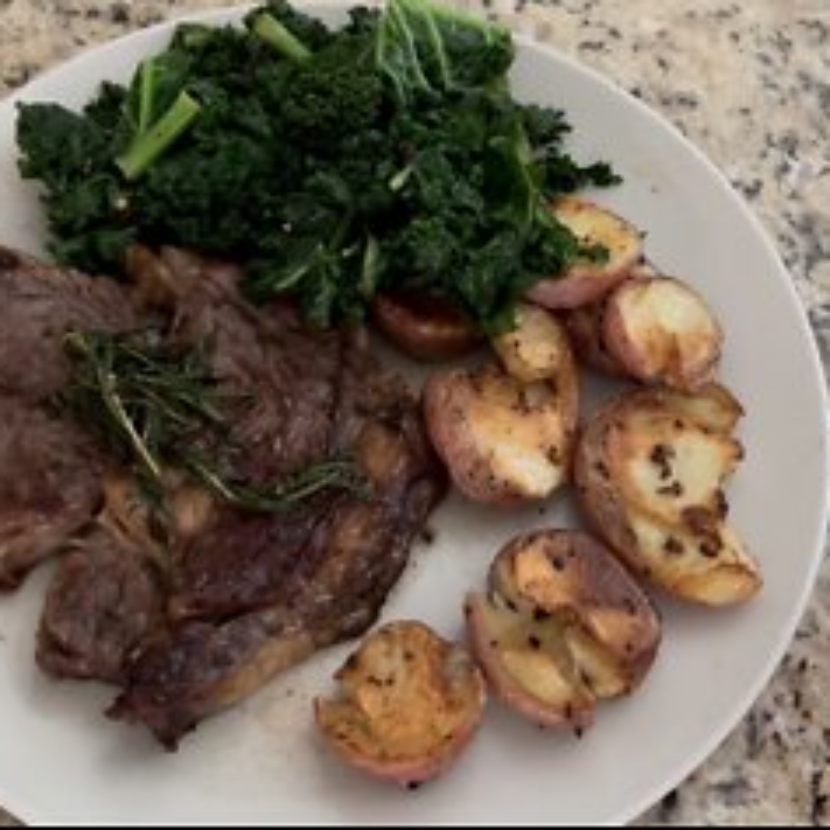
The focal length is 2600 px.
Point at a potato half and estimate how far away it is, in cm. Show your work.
Position in the image: (667, 492)
Edge pixels: (632, 393), (712, 604)
Size in pixels = sqrt((712 - 632)**2 + (604 - 393)**2) = 226 px
Actual size ~ 6.0 cm
Distance from the camera = focal length * actual size / size in pixels = 2600 * 6.0 / 226 = 69.0 cm
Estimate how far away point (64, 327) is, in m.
0.701
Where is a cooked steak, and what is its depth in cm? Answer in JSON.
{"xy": [187, 544], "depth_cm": 68.1}
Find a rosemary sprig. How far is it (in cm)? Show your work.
Position in the image: (173, 418)
Edge pixels: (64, 344), (358, 492)
Size in pixels = sqrt((358 - 64)**2 + (492 - 344)**2) = 329 px
Actual size ~ 8.7 cm
Distance from the camera = focal length * actual size / size in pixels = 2600 * 8.7 / 329 = 68.8 cm
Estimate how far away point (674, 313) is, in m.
0.721
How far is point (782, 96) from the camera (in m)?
0.854
